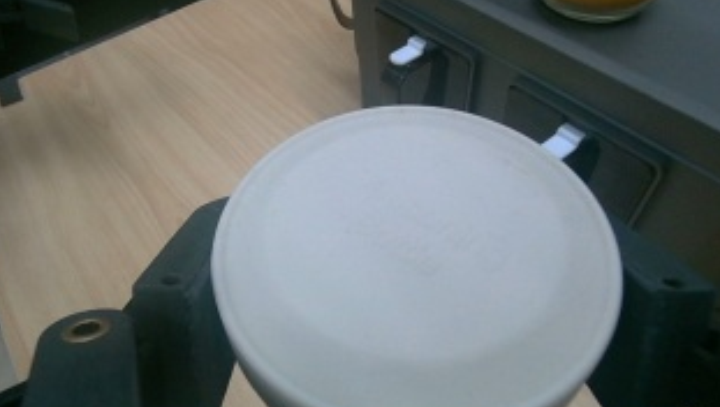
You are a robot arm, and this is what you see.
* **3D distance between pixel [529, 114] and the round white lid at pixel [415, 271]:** 26 cm
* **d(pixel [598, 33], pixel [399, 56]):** 12 cm
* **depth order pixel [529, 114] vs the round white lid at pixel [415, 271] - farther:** pixel [529, 114]
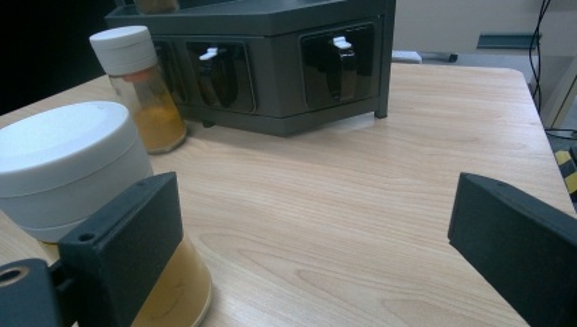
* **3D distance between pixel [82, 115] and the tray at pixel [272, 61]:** 22 cm
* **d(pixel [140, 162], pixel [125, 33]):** 25 cm
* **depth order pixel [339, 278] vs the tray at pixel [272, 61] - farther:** the tray at pixel [272, 61]
